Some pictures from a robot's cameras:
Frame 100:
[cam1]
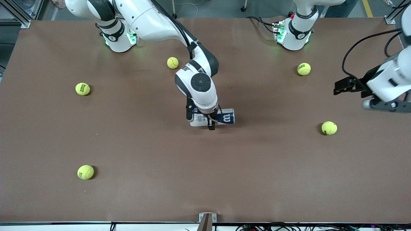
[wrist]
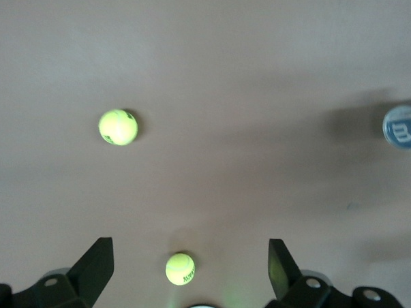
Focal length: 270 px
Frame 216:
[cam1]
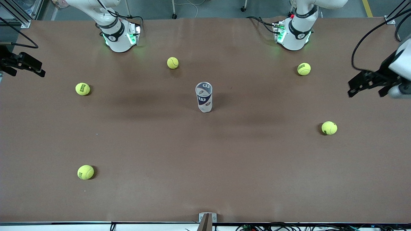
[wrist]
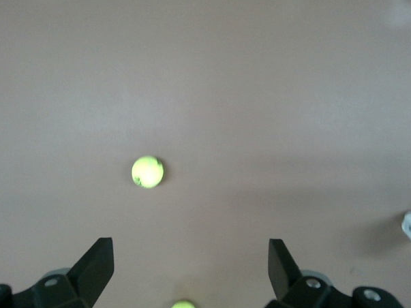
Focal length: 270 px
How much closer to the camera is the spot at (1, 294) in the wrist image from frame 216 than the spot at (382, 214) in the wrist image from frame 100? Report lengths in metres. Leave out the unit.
0.529
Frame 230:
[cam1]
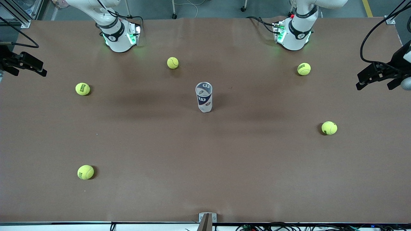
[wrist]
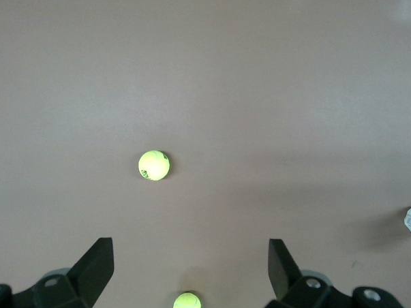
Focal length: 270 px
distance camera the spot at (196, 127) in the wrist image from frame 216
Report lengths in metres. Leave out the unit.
0.617
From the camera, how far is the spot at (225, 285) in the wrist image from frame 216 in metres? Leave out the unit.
0.645
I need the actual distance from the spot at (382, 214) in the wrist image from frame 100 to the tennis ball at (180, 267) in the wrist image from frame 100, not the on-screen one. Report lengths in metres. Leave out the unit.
0.497
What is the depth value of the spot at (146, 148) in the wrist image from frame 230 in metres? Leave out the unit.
0.633
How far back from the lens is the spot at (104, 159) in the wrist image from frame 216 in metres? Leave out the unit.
0.627
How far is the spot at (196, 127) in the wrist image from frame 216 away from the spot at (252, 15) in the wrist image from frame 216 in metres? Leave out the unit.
0.282
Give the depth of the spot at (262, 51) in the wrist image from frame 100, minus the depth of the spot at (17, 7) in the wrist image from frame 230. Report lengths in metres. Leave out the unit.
-0.105
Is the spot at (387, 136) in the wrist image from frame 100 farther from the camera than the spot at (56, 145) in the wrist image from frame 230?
nope
